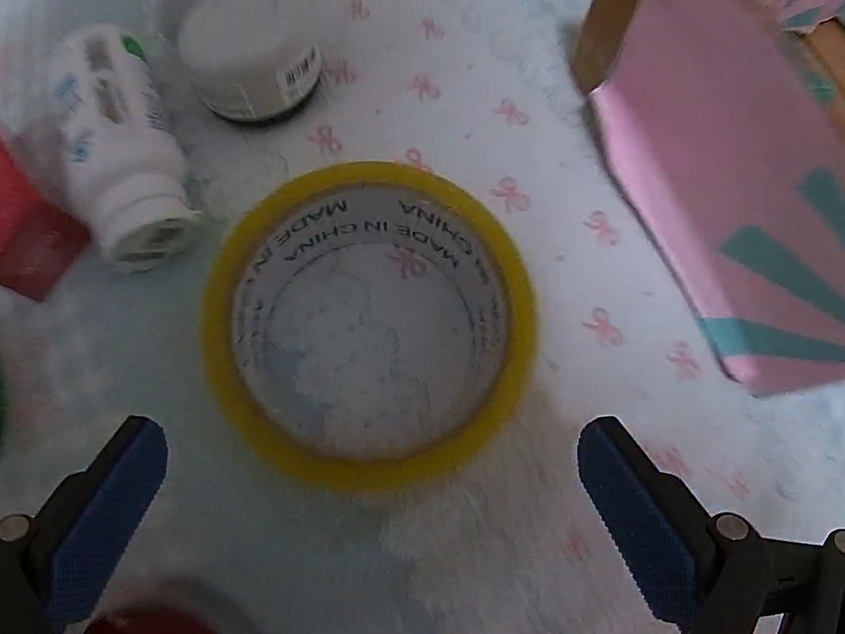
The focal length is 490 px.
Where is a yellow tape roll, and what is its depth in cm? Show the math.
Pixel: (406, 384)
Edge pixels: (208, 375), (527, 276)
Size in the image = √((527 − 208)² + (375 − 276)²) = 334 px
Physical size ≈ 10.3 cm
Depth = focal length × physical size ÷ size in the image = 490 × 10.3 ÷ 334 = 15.1 cm
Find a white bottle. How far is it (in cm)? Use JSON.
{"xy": [124, 158], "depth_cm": 15.3}
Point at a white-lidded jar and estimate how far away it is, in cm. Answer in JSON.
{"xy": [230, 8], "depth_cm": 16.7}
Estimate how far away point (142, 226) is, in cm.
15.3
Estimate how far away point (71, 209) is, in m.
0.168
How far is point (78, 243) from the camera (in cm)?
17.6
